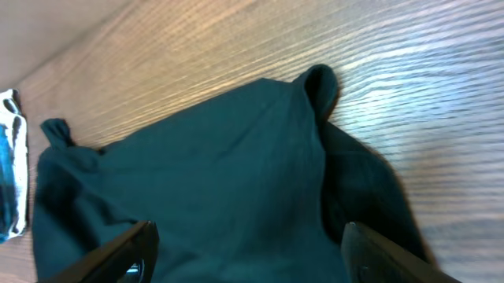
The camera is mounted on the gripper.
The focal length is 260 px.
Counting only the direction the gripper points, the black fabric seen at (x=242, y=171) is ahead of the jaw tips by 11 centimeters.
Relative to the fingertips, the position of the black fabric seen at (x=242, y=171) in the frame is higher.
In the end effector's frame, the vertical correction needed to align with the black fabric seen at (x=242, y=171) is 4 centimeters down.
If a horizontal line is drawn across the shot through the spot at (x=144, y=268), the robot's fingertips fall above it.
